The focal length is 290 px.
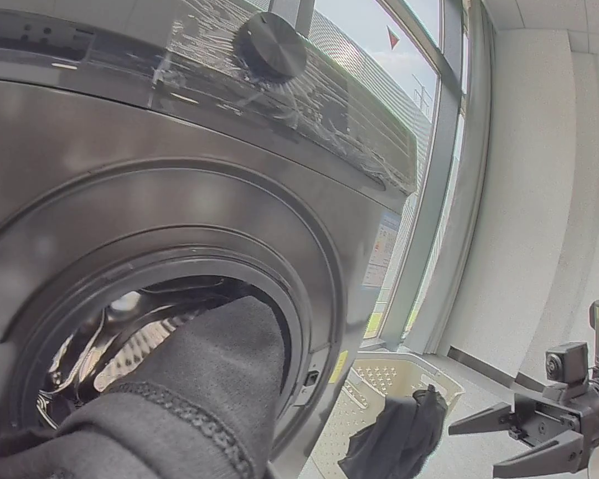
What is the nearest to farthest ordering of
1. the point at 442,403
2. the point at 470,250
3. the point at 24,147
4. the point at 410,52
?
the point at 24,147
the point at 442,403
the point at 410,52
the point at 470,250

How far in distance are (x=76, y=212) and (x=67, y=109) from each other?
6.5 centimetres

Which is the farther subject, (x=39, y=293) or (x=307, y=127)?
(x=307, y=127)

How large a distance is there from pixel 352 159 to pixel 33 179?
282mm

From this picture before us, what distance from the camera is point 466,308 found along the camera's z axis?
211.0 centimetres

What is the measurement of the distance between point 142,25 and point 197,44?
3.9cm

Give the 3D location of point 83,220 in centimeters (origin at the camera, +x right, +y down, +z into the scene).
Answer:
(-13.5, -1.7, 15.0)

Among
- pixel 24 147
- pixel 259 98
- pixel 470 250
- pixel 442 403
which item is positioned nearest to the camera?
pixel 24 147

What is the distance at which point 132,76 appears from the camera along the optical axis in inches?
5.84

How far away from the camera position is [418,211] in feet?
6.590

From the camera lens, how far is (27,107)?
0.360 ft

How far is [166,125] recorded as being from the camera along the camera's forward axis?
0.173m

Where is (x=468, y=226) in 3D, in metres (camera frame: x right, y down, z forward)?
(1.262, -0.127, 2.108)

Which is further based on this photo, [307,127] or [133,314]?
[133,314]

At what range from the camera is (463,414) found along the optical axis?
4.334ft

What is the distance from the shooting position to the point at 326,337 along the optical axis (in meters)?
0.376

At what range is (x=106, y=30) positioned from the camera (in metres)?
0.126

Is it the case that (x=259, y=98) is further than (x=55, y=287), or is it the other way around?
(x=259, y=98)

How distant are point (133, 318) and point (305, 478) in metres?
0.675

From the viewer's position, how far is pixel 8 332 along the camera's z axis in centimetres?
12.0

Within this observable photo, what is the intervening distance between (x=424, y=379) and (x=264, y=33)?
1032 millimetres

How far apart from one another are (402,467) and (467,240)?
6.200 feet

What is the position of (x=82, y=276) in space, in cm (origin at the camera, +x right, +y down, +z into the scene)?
(-14.4, 2.1, 15.6)
